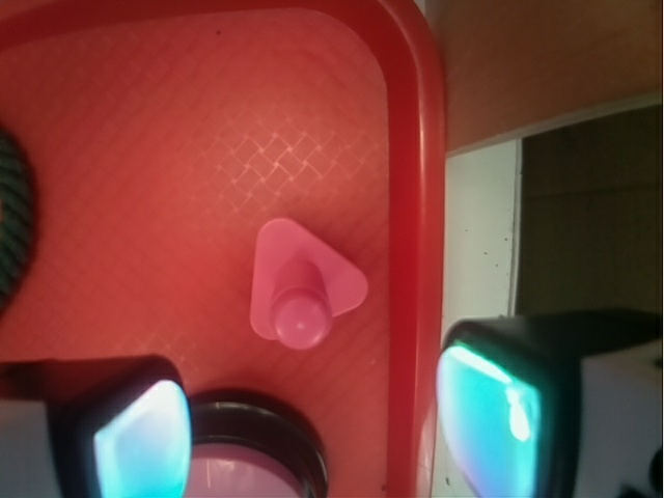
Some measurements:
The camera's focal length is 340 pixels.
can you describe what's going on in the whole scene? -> a gripper is hovering over a red tray with a textured surface, its two shiny bluish fingertips spread apart. on the tray there's a pink triangular piece with a knob, a round black-rimmed pink item near the bottom, and part of a dark green braided ring at the left edge. to the right of the tray you can see a white strip, a brownish surface and a darker area.
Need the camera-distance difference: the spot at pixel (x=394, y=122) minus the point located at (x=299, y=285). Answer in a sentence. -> Depth difference is 38mm.
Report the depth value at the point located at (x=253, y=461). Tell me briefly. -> 119mm or so.
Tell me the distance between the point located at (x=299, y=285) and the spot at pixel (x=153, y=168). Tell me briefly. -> Around 83mm.
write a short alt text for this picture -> a pink plastic piece with a triangular base and a rounded knob sits on a red tray, seen from a gripper camera.
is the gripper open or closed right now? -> it's open
